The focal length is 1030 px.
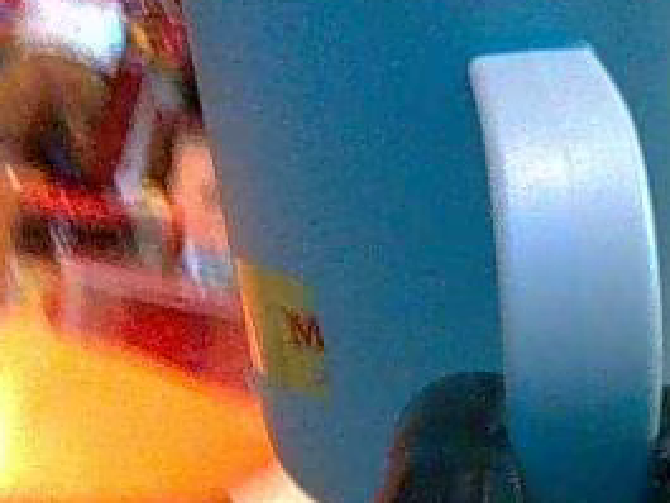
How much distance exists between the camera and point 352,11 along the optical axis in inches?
4.17

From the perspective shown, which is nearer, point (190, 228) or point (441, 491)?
point (441, 491)

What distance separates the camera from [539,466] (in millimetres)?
82

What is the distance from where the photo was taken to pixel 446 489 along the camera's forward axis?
0.239 ft

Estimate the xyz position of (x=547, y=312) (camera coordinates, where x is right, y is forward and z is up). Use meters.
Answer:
(0.017, 0.081, -0.005)

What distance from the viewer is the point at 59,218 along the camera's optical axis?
0.57 metres

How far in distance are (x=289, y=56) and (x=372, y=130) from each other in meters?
0.01

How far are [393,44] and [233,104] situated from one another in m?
0.03

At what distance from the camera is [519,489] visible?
2.99 inches

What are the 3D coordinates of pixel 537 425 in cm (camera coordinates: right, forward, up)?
(1.6, 8.1, -1.4)

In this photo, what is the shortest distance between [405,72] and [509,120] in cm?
1.8

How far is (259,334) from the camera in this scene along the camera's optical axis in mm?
146

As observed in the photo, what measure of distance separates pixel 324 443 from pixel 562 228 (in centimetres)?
6.8

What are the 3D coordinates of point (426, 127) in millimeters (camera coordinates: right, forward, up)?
(10, 107, 13)

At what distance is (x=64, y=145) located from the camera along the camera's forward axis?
614mm

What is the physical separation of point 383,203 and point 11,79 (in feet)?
1.75

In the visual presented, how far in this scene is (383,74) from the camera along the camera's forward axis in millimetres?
107

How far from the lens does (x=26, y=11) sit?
0.60 meters
